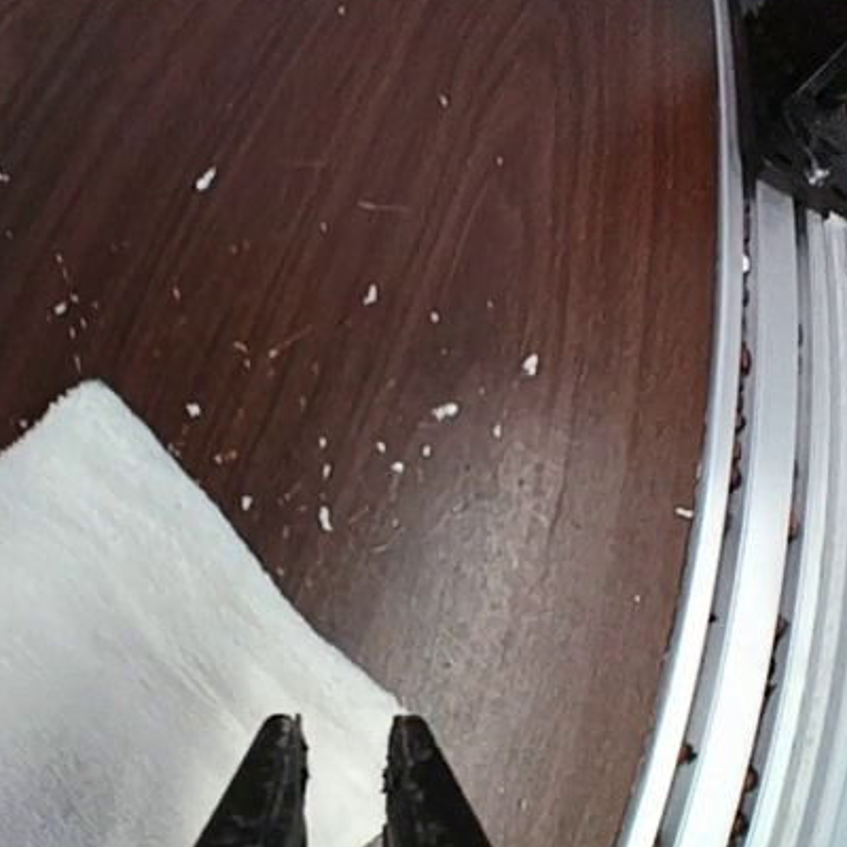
[request] Does aligning the hand with the towel @ (x=43, y=680) involve moving right? Return a boolean.
[reply] false
[request] How deep is the towel @ (x=43, y=680) relative to the fingertips, in the gripper's pointing direction? Round it.
[reply] 4 cm
